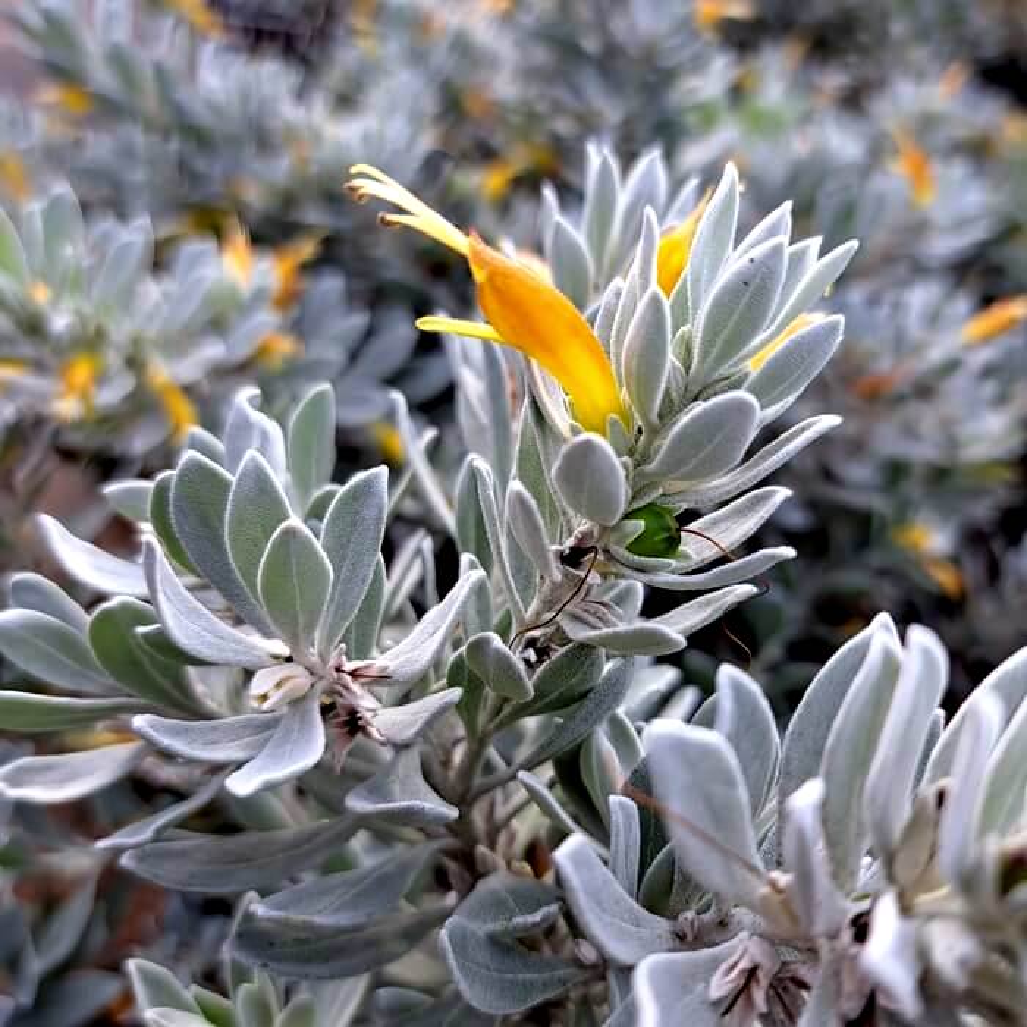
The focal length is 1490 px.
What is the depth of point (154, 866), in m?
0.140
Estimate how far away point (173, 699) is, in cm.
14.5
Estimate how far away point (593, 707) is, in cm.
13.7
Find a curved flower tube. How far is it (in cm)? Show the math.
Position in the image: (511, 305)
Opposite edges: (355, 165), (625, 414)
Apparent size = √((625 − 355)² + (414 − 165)²) = 367 px
Actual size ≈ 3.1 cm
Depth = focal length × actual size ÷ apparent size = 1490 × 3.1 ÷ 367 = 12.6 cm
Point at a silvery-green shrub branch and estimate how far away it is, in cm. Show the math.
Position in the image: (633, 396)
Opposite edges: (584, 638), (659, 159)
Apparent size = √((659 − 584)² + (638 − 159)²) = 485 px
Actual size ≈ 4.2 cm
Depth = focal length × actual size ÷ apparent size = 1490 × 4.2 ÷ 485 = 12.9 cm
